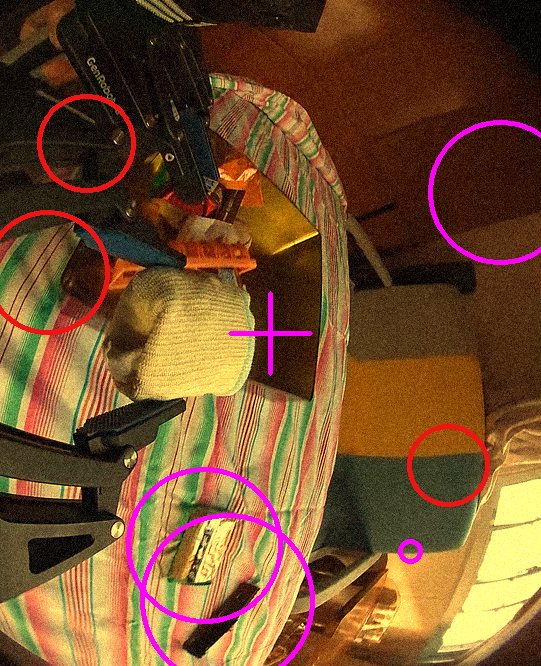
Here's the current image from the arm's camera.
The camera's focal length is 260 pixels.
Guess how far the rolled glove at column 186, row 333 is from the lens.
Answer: approximately 10.0cm
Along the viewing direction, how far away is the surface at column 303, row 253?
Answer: approximately 40.1cm
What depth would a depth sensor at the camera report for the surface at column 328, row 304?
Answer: approximately 46.8cm
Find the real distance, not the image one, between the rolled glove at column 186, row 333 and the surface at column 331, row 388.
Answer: approximately 35.4cm
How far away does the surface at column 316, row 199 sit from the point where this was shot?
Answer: approximately 56.1cm
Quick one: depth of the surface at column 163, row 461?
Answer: approximately 20.3cm
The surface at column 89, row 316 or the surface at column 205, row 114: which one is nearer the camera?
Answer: the surface at column 205, row 114
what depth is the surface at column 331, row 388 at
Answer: approximately 40.2cm
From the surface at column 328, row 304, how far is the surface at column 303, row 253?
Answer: approximately 11.9cm
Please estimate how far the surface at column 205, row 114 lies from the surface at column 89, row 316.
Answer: approximately 17.5cm
